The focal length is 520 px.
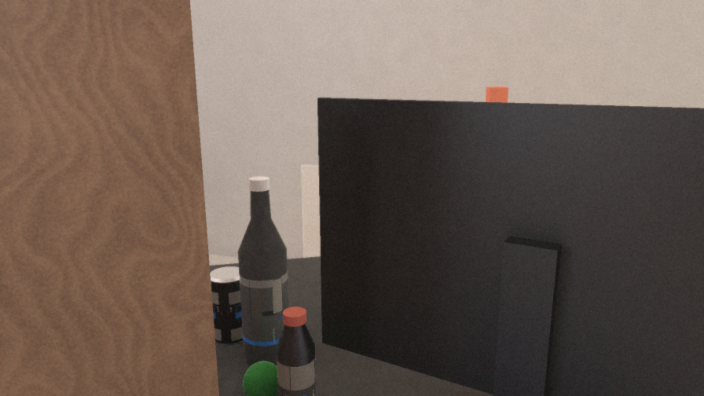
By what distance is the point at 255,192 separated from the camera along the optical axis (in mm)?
786

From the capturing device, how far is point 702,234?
1.615 feet

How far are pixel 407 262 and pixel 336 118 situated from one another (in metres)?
0.20

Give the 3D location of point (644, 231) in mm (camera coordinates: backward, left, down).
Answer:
(-517, -289, 33)

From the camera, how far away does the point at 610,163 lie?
0.52 metres

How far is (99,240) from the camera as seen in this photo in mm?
357

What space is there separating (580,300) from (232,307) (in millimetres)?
556

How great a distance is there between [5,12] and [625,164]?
52.2 centimetres

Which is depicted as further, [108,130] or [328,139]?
[328,139]

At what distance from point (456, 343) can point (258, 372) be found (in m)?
0.28

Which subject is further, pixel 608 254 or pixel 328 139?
pixel 328 139

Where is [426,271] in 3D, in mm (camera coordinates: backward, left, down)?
(-650, -92, 91)

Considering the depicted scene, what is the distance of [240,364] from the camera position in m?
0.84

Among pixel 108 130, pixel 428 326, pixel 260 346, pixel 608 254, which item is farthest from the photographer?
pixel 260 346

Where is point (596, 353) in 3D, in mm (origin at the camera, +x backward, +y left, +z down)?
(-565, -265, 169)

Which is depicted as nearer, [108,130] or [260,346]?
[108,130]

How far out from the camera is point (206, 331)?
1.296 ft

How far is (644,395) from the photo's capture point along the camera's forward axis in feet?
1.80

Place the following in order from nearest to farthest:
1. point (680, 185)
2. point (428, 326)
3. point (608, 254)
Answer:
point (680, 185) → point (608, 254) → point (428, 326)

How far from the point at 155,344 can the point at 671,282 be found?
18.80 inches

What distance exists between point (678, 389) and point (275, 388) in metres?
0.49

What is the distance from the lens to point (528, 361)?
57.8 cm

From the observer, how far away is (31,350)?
1.181 ft
